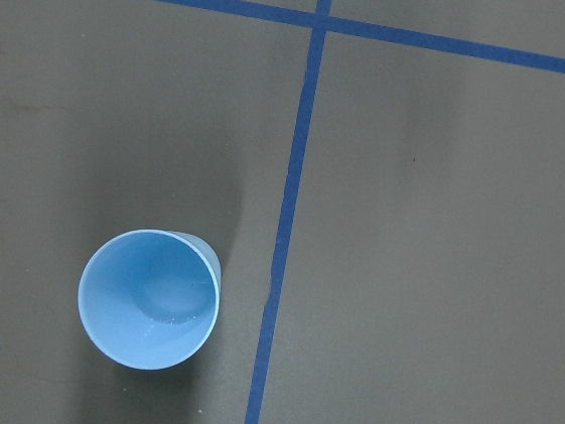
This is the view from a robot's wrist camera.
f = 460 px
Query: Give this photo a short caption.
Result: Blue cup beside a blue line
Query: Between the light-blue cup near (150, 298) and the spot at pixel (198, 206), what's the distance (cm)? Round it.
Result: roughly 7 cm
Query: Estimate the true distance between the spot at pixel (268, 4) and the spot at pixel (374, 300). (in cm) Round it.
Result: roughly 23 cm
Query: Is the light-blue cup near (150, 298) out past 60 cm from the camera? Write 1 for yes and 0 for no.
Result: 0
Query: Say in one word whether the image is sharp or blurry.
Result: Sharp
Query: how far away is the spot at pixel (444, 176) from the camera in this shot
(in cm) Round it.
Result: roughly 34 cm
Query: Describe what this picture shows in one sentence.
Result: A light-blue cup sits on a dark grey surface marked with blue lines, seen from above.
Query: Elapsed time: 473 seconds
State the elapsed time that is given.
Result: The elapsed time is 473 seconds.
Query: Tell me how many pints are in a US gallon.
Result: There are 8 pints in a US gallon.
